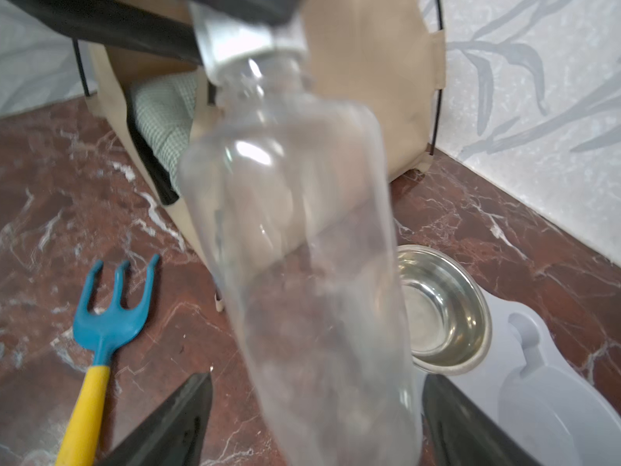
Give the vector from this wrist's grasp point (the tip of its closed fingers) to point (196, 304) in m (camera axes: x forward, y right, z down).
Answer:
(0.206, -0.132, 0.025)

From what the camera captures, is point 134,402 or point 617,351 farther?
point 617,351

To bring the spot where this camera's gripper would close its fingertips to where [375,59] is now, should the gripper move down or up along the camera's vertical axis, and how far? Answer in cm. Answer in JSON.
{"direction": "up", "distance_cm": 23.7}

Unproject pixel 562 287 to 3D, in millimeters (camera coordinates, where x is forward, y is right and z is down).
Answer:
(372, 366, 74)

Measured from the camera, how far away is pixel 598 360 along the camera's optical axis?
12.57 inches

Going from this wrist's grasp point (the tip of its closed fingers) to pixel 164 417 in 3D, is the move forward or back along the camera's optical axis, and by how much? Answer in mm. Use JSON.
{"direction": "back", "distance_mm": 19}

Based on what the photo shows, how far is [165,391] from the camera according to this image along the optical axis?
25.3cm

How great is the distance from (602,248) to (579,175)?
132mm

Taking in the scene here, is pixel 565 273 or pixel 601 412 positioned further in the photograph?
pixel 565 273

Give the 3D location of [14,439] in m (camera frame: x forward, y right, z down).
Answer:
(0.224, -0.249, 0.162)

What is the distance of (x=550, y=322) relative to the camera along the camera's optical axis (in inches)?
13.41

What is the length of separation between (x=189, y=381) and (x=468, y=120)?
1.922 ft

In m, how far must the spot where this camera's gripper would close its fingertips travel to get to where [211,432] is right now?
0.208

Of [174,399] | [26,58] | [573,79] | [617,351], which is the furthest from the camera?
[26,58]

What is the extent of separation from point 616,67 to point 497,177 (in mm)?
198

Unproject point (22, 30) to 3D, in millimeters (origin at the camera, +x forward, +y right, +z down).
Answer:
(436, -468, -306)

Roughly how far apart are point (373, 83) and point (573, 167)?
1.244 ft

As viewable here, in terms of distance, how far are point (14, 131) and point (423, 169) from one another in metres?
0.664

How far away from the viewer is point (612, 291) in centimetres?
37.9

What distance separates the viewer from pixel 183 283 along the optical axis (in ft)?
1.025

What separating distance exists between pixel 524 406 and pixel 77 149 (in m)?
0.666

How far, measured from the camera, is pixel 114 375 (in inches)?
10.07

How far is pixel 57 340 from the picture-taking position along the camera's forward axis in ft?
0.874

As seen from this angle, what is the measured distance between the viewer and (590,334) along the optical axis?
13.28 inches

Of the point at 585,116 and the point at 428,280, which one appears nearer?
the point at 428,280

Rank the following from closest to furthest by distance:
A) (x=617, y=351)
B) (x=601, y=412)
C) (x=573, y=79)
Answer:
(x=601, y=412) → (x=617, y=351) → (x=573, y=79)

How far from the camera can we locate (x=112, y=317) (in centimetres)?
27.5
